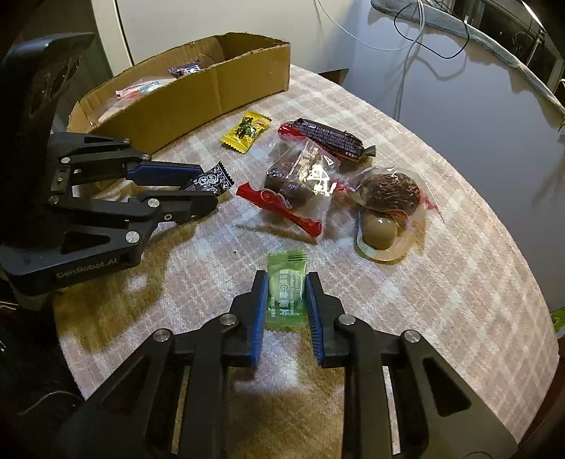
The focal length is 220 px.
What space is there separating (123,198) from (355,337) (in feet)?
0.65

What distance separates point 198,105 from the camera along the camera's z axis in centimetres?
17.2

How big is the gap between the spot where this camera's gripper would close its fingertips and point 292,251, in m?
0.02

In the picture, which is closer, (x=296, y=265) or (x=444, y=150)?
(x=296, y=265)

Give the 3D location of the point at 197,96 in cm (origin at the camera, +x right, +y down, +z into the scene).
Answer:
(-7.9, -11.5, 16.3)

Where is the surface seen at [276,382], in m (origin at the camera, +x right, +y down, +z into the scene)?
(-0.004, 0.089, 0.098)

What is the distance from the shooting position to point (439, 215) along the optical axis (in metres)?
0.15

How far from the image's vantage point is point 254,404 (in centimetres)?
9.0

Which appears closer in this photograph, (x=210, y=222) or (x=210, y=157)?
(x=210, y=222)

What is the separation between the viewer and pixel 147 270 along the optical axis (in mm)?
125

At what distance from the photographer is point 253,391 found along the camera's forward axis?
95 millimetres

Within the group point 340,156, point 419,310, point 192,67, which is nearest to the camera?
point 419,310

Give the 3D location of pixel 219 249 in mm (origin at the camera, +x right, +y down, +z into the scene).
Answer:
(-42, 17, 137)

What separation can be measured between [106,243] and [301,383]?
125mm

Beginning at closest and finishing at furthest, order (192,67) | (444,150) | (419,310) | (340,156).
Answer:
1. (419,310)
2. (340,156)
3. (192,67)
4. (444,150)

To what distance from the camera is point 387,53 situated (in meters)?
0.44

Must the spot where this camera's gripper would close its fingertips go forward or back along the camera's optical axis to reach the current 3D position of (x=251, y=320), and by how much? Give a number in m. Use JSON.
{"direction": "back", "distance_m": 0.049}

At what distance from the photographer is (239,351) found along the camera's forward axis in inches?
2.57

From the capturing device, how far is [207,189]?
0.489ft

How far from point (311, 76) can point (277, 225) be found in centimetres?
24.2

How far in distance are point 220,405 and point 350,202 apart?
5.81 inches

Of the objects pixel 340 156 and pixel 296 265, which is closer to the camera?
pixel 296 265

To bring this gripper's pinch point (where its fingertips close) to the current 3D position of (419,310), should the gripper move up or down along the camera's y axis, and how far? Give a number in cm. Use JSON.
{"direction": "down", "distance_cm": 2.2}

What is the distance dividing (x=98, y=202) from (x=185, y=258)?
6.8 centimetres

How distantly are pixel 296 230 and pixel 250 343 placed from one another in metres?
0.09

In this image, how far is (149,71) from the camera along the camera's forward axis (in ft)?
0.71

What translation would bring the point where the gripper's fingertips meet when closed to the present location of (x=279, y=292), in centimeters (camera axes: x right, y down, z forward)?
(-0.4, 0.3, -1.0)
